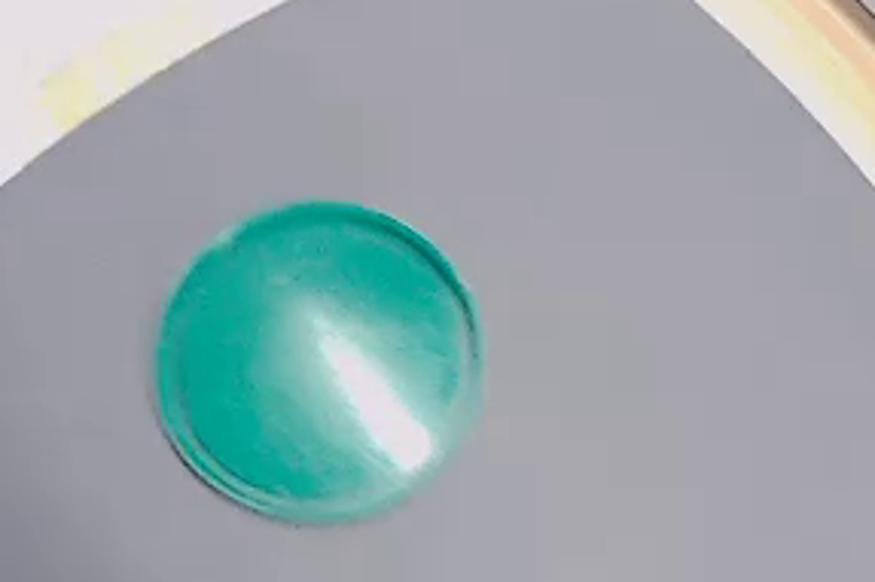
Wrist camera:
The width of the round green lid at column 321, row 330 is 87 millimetres.
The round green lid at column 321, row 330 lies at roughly 230 millimetres from the camera.
